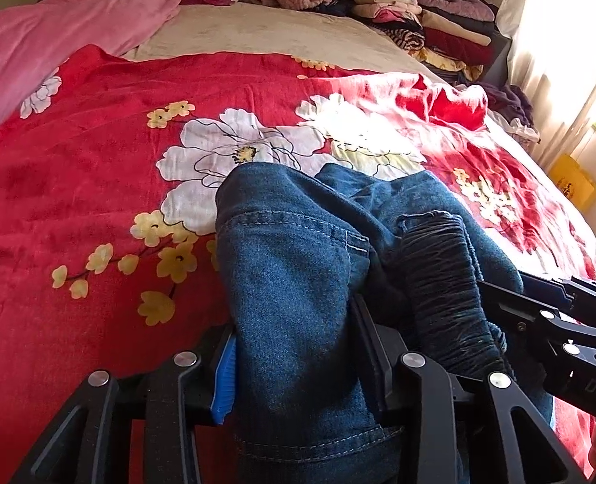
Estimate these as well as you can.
The estimated depth of point (217, 380) from the camera is 7.3 cm.
Checking point (403, 190) against point (441, 342), the farther from the camera turns out to be point (403, 190).
The camera is separated from point (416, 65) by 78.0 cm.
Seen from the camera, point (267, 18) lies at a depth of 87.7 cm.
Looking at point (223, 397) and point (191, 293), the one further back is point (191, 293).
The actual distance between point (441, 342) and point (191, 293) is close to 13.3 cm.
